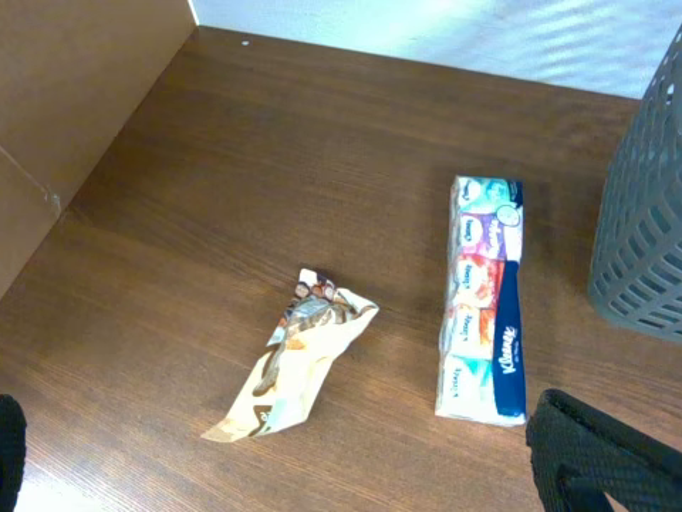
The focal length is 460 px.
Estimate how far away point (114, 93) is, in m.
0.69
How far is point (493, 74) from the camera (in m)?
0.67
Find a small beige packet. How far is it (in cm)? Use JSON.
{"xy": [328, 315], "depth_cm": 48.0}
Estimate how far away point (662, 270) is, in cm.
35.3
